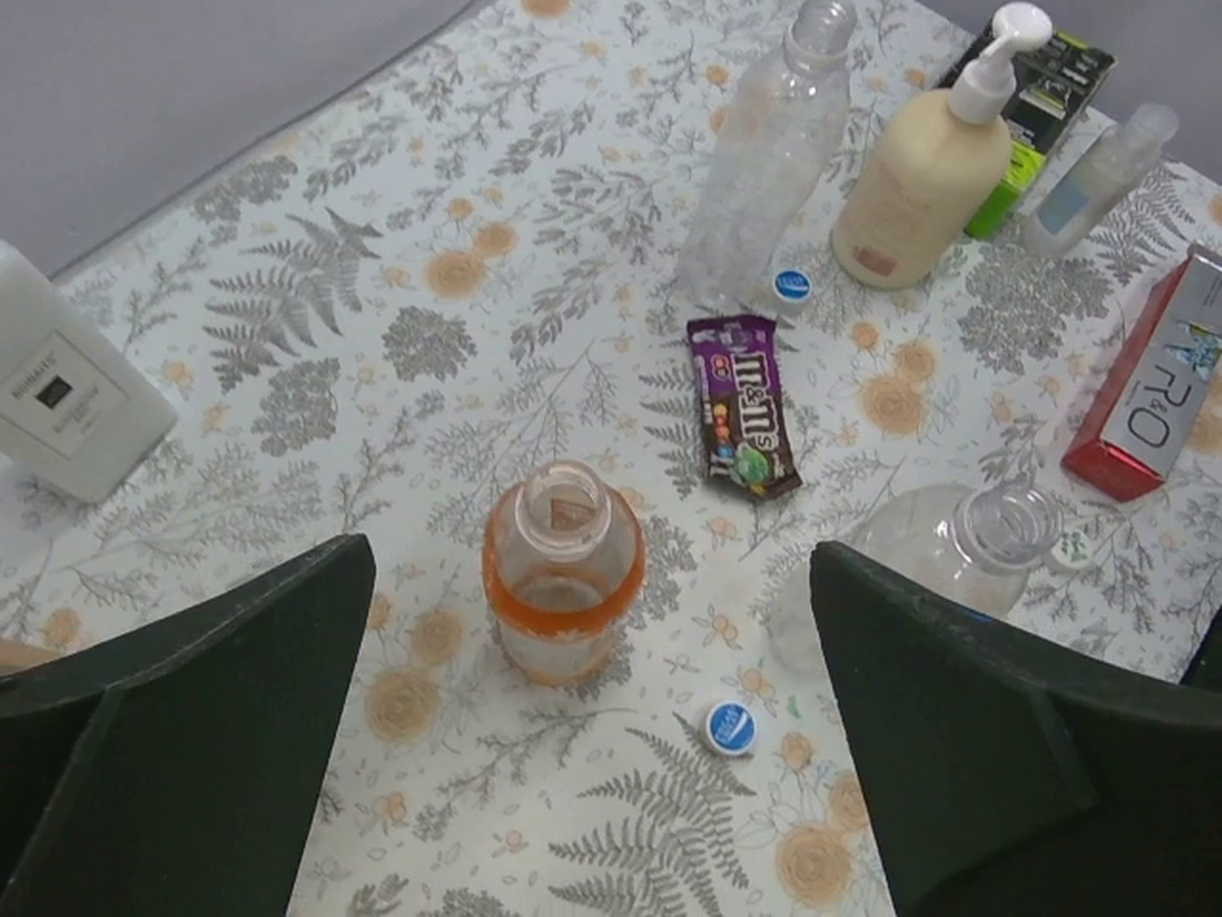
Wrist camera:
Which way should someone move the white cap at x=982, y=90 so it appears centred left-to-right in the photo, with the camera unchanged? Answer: left
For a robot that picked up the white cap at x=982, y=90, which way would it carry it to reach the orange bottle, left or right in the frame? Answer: left
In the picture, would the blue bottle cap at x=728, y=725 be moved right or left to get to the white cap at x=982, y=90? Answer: right
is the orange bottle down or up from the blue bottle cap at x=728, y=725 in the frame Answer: up
